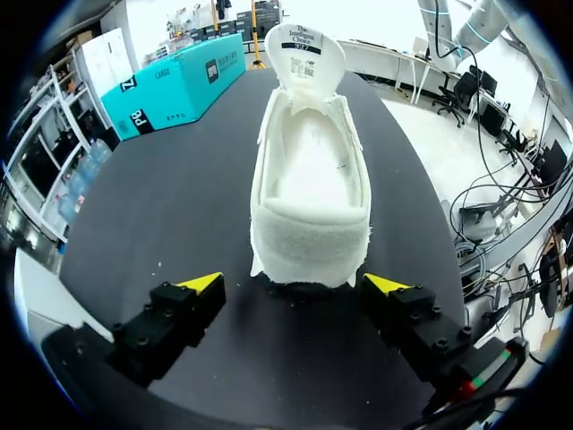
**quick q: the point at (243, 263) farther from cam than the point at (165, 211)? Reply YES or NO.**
NO

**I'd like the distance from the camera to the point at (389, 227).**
18.6 centimetres

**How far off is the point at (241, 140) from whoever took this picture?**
27.4 centimetres

